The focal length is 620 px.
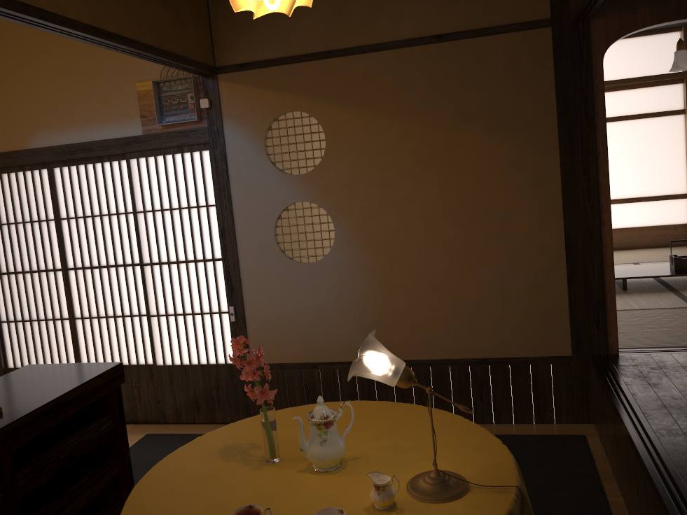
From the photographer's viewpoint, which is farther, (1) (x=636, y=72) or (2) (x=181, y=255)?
(1) (x=636, y=72)

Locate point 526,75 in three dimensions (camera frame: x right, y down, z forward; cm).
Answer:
(110, -109, 369)

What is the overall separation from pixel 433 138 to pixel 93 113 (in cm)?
241

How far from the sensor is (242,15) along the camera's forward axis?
4.03 m

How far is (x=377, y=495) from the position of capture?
1867mm

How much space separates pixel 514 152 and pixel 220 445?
8.01 ft

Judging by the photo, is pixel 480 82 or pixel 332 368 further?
pixel 332 368

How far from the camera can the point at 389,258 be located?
4.05 m

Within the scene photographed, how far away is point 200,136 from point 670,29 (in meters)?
5.94

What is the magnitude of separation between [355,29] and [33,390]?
274 cm

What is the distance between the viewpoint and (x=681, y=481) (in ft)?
7.64

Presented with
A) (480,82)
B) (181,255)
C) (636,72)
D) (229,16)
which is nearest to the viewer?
(480,82)

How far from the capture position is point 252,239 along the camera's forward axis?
13.9ft

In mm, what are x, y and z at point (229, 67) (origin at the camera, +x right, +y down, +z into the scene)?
(-759, -1264, 4095)

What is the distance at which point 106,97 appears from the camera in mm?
4345

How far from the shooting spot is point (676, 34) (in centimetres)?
1101

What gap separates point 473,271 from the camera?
3.94 metres

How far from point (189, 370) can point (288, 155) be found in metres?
2.23

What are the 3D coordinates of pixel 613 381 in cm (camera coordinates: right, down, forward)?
(147, 67, 339)

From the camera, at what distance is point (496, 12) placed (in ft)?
12.0

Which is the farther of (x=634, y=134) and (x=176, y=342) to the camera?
(x=634, y=134)

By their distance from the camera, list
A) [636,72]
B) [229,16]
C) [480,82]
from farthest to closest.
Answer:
1. [636,72]
2. [229,16]
3. [480,82]

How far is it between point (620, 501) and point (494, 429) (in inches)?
39.7
